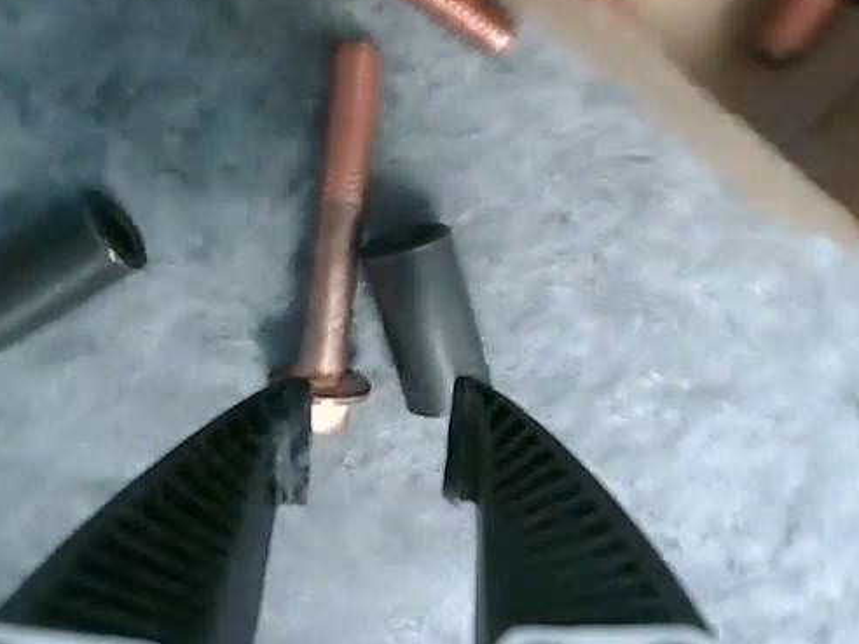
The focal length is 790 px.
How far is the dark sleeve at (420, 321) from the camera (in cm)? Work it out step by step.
Real span ~ 1.7 cm
Endpoints: (386, 333), (469, 305)
Span in pixels = sqrt((469 - 386)**2 + (333 - 305)**2) = 88 px
Distance from the camera = focal length * real span / span in pixels = 790 * 1.7 / 88 = 15.3 cm
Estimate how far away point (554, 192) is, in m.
0.16
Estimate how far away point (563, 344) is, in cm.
16.4
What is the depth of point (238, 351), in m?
0.16
